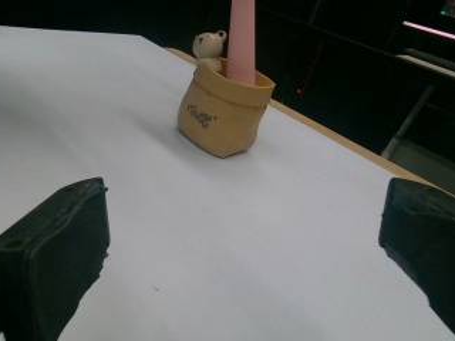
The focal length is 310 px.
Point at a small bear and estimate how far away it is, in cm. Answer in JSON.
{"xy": [206, 46], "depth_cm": 27.4}
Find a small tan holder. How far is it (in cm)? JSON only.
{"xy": [223, 104], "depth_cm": 27.7}
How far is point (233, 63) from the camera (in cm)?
28.6
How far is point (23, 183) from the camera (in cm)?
20.7
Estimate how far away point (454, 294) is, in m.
0.068
